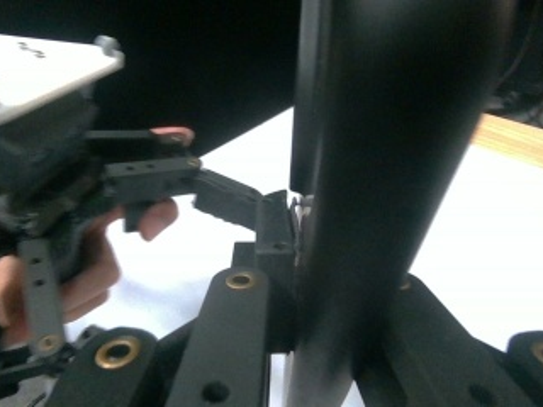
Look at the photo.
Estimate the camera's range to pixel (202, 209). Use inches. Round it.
8 in
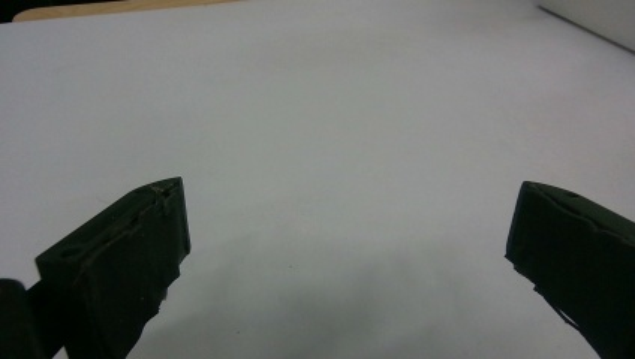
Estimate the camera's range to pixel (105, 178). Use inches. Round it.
7 in
